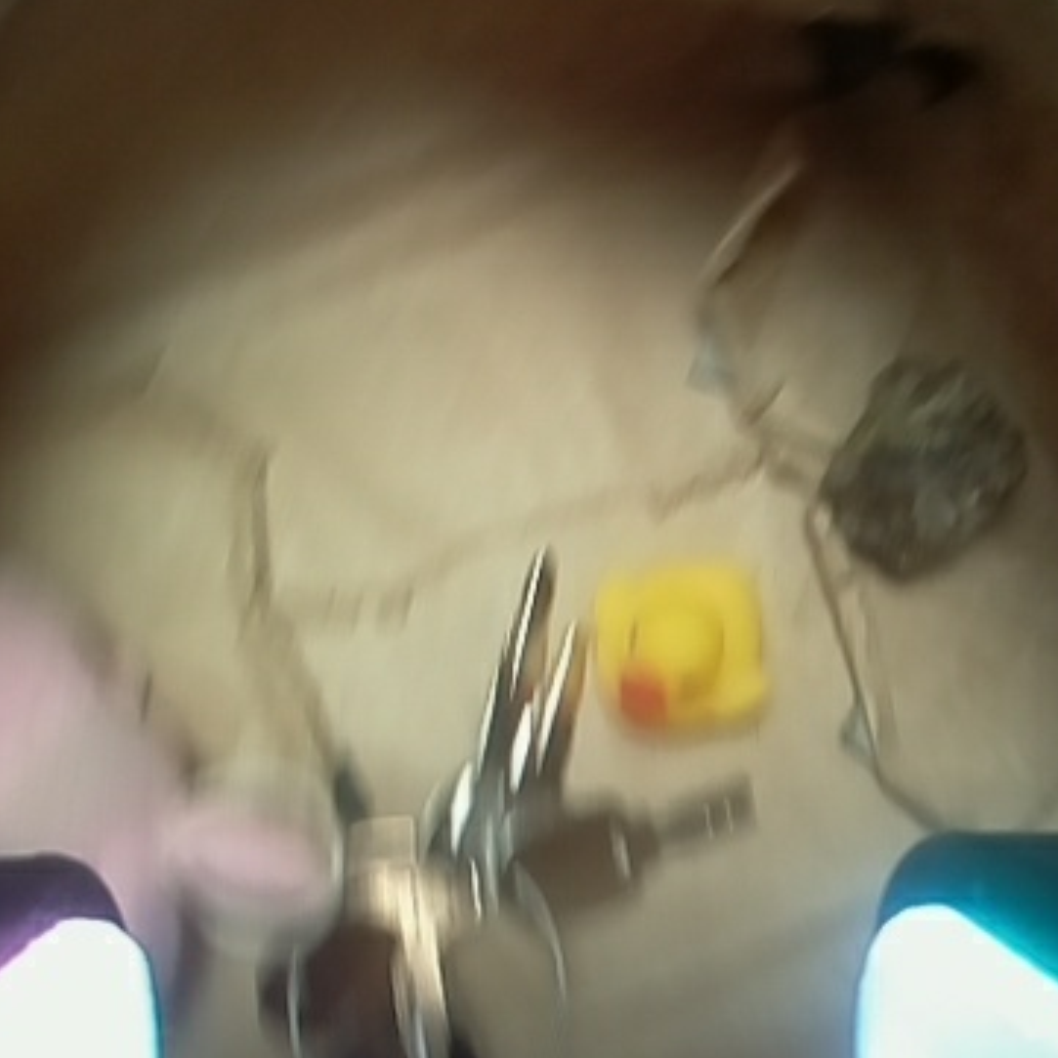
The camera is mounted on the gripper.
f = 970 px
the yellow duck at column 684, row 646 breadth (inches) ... 1.2
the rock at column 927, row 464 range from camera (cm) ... 16.8
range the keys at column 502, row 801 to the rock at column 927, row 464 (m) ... 0.099
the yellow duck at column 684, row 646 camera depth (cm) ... 16.9
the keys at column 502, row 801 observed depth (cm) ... 18.6
